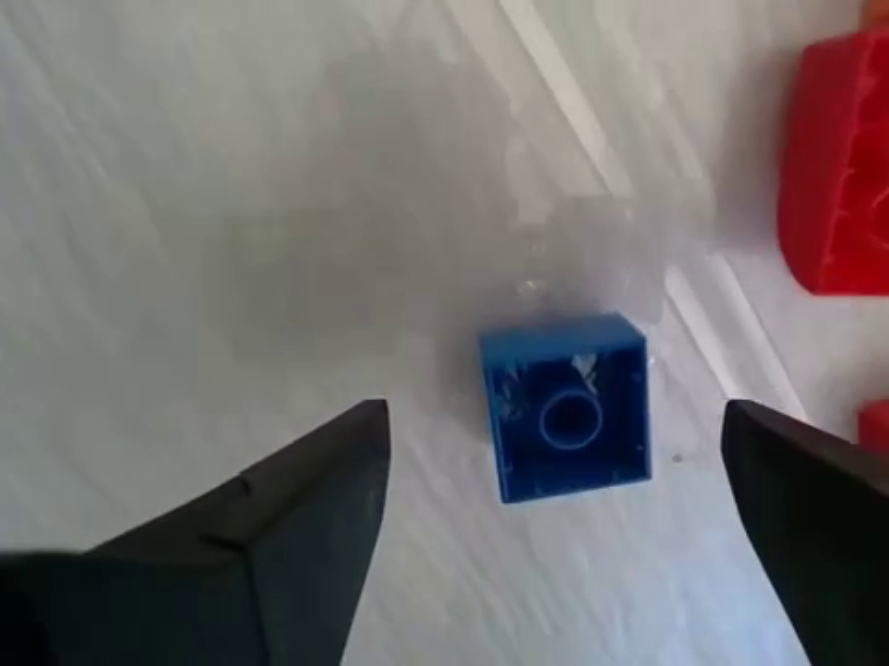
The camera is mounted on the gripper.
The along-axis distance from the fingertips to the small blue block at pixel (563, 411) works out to 13mm.
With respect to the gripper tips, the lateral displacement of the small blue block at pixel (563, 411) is 4mm to the right.
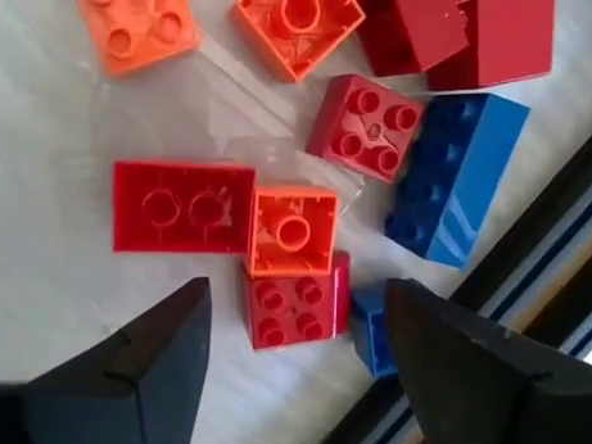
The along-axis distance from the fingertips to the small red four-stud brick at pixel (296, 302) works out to 49mm.
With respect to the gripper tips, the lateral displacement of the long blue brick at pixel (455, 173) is 63mm to the right.
